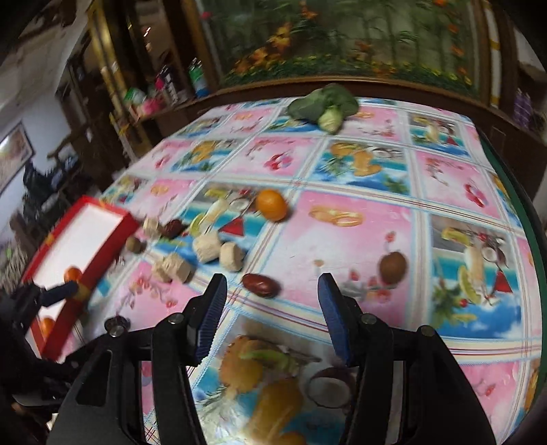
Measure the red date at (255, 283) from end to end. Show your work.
Real size ≈ 3.2 cm
Edge pixels: (242, 278), (279, 293)
Size in pixels = √((279 − 242)² + (293 − 278)²) = 40 px
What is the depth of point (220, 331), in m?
0.144
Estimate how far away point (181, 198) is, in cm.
28.6
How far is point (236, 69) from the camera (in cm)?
113.4
